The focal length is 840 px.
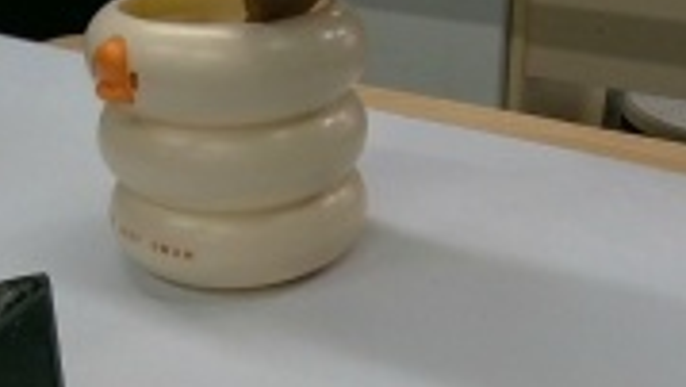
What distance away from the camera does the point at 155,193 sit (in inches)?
11.75

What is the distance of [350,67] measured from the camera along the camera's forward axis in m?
0.302

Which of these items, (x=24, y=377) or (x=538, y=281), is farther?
(x=538, y=281)

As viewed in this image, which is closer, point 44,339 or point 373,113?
point 44,339

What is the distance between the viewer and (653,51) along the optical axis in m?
1.420

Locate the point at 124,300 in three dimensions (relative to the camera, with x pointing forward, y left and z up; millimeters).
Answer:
(312, 81, -40)

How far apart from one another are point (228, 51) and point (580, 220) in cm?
17.5

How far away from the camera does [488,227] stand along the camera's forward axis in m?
0.358

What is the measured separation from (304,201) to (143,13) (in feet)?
0.313

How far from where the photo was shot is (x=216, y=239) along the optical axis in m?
0.299

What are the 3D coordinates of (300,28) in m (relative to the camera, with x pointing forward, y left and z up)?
(0.285, 0.014, 0.055)

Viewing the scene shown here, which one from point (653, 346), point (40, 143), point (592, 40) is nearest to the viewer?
point (653, 346)

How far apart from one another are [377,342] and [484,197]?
0.127m

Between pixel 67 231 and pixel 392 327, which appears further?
pixel 67 231

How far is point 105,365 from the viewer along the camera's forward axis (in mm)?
274

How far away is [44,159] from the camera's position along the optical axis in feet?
1.449

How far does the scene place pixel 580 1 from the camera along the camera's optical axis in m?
1.454

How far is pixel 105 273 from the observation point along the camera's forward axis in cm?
33.0

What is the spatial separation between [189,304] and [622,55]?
51.16 inches

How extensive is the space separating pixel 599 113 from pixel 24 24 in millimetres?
1286

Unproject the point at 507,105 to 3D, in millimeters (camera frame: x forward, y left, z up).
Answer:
(1575, -312, 164)

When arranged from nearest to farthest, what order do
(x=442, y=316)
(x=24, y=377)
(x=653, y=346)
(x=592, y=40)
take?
(x=24, y=377) → (x=653, y=346) → (x=442, y=316) → (x=592, y=40)

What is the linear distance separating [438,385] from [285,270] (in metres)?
0.079
